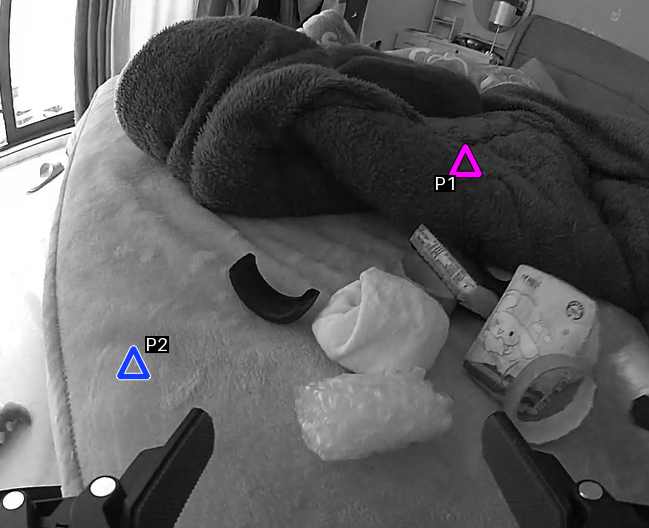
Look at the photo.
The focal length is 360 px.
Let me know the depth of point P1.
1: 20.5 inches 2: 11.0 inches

2

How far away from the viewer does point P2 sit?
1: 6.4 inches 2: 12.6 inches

1

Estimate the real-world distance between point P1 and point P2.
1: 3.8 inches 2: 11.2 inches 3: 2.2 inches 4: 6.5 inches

2

